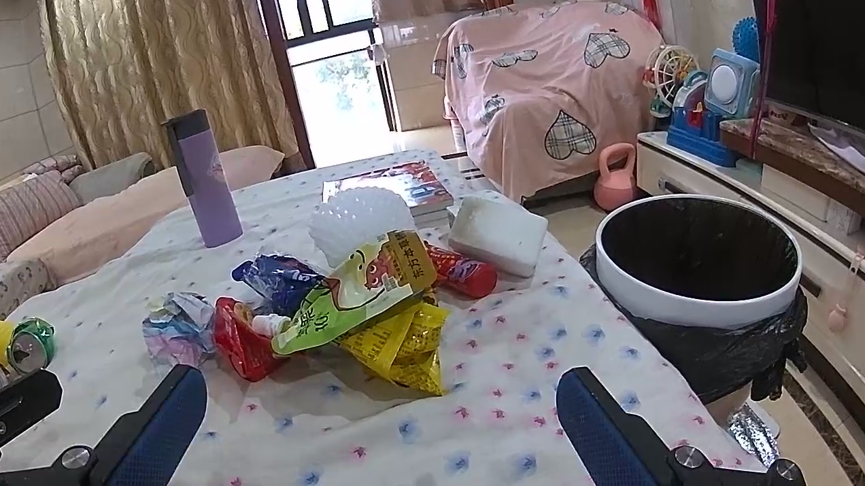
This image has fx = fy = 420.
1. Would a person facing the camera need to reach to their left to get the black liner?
yes
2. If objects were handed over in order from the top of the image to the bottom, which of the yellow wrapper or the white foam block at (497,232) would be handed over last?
the yellow wrapper
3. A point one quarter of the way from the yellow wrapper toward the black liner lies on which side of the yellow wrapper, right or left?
right
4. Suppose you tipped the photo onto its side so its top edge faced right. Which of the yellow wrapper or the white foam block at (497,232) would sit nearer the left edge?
the yellow wrapper
